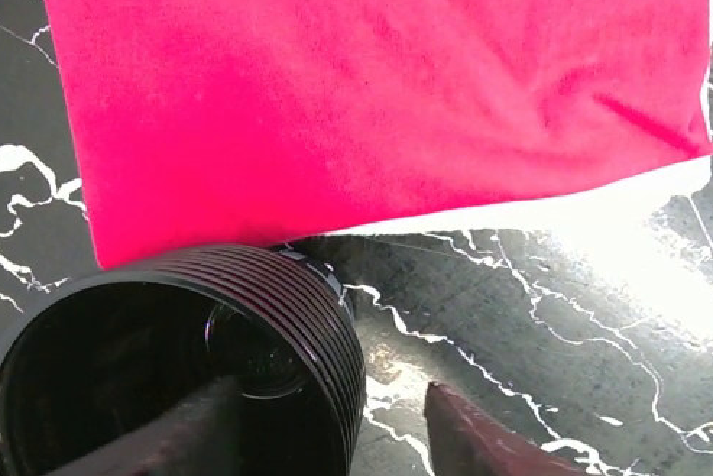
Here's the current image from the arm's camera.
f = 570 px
### How far in front of the end effector tip, along its axis, is the black ribbed cup near x=132, y=337?
3.7 cm.

### The black ribbed cup near x=132, y=337: left or right of the hand?
Left.

